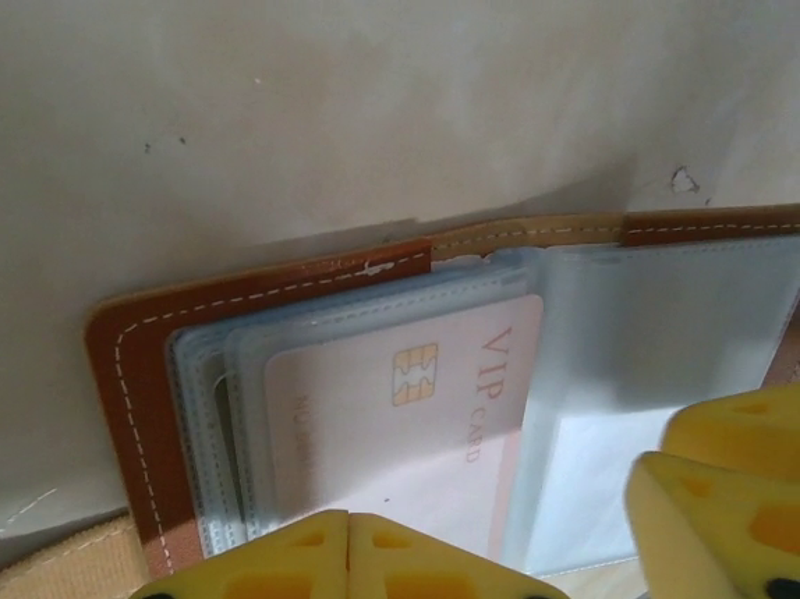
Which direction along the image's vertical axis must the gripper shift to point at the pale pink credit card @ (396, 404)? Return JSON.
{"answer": "up"}
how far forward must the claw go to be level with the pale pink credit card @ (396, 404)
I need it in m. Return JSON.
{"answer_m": 0.013}
